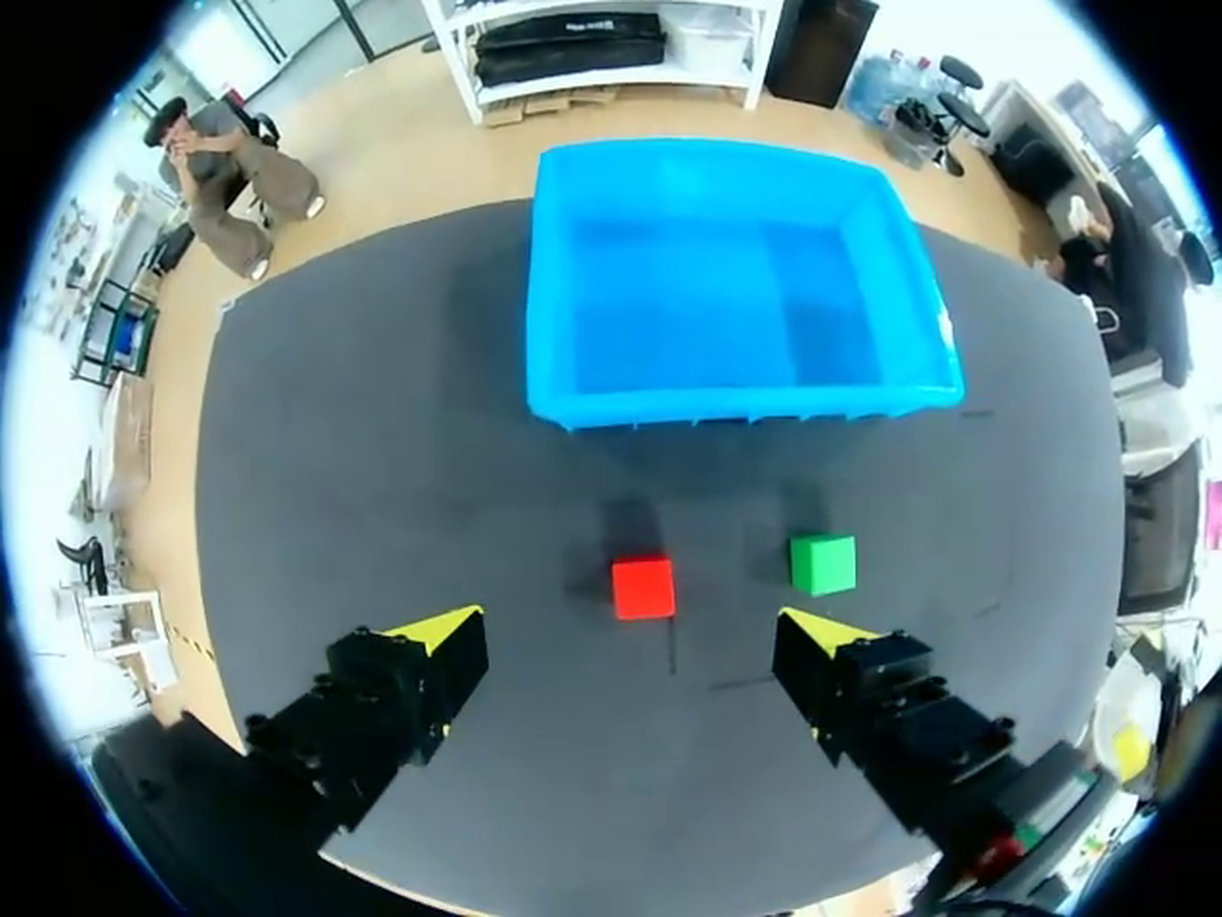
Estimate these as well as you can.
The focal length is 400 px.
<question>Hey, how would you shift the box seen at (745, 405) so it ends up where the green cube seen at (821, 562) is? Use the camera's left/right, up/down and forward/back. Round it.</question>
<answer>Right 5 centimeters, down 8 centimeters, forward 2 centimeters</answer>
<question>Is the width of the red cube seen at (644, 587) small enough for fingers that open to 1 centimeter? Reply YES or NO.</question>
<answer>NO</answer>
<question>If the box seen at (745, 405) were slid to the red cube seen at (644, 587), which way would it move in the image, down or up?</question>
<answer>Down</answer>
